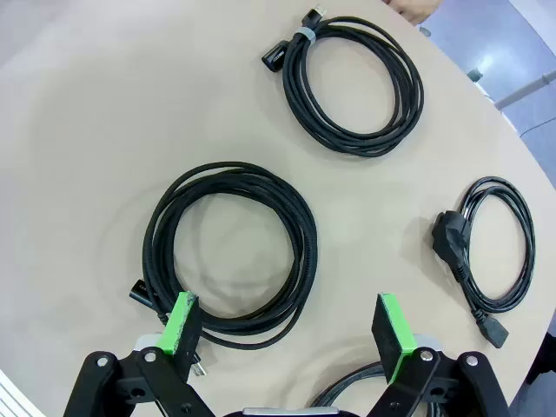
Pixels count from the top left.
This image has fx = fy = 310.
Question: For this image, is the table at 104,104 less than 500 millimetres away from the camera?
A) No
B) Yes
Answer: B

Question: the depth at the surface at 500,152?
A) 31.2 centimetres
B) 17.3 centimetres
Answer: A

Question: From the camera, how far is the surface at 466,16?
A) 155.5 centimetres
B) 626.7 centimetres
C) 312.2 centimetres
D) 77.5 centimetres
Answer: A

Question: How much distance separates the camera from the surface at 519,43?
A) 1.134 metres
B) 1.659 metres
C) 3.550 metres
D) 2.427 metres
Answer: B

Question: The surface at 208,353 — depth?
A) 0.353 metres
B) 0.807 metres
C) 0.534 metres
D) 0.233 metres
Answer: D

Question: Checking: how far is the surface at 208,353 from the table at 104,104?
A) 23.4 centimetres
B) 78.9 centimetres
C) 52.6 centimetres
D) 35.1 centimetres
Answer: A

